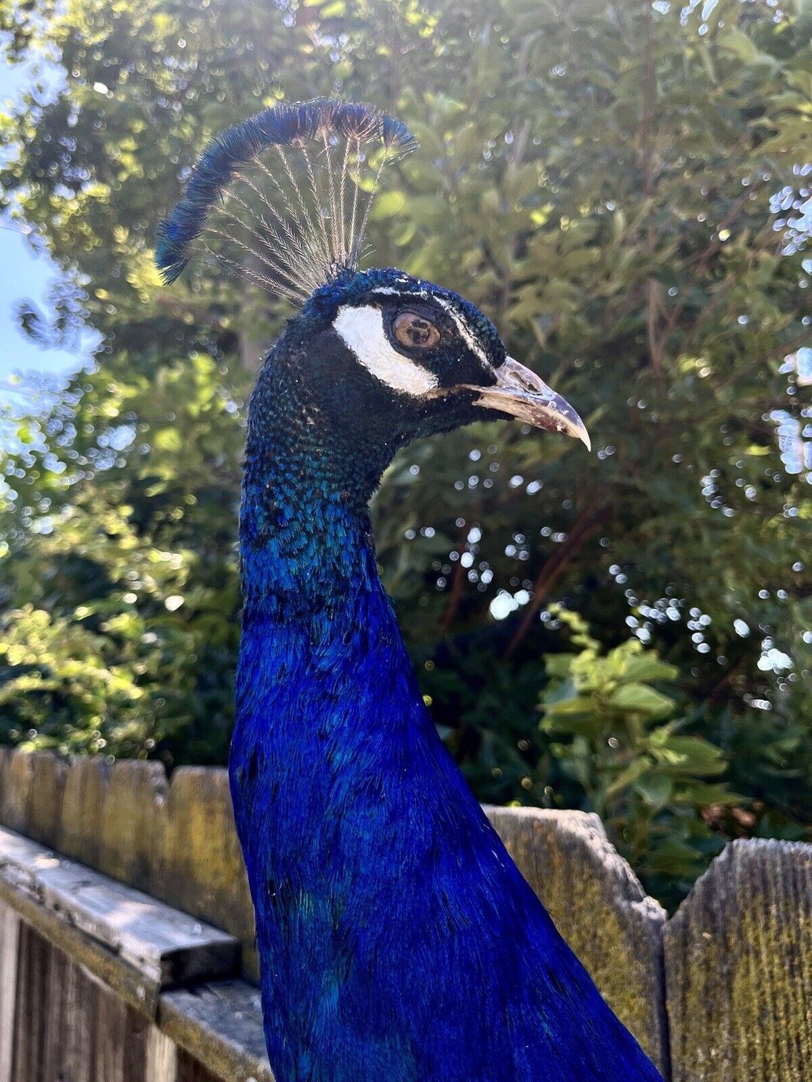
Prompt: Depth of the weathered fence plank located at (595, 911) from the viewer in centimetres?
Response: Approx. 58.9 cm

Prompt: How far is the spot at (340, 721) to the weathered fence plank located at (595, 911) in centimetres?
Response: Approx. 17.1 cm

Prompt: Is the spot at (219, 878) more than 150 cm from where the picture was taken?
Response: No

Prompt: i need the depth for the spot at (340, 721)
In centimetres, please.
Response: Approx. 54.7 cm

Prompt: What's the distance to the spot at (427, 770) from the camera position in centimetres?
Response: Approx. 54.6 cm

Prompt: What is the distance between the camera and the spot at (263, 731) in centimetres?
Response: Approx. 55.9 cm

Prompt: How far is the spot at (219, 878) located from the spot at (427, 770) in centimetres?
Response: Approx. 34.2 cm

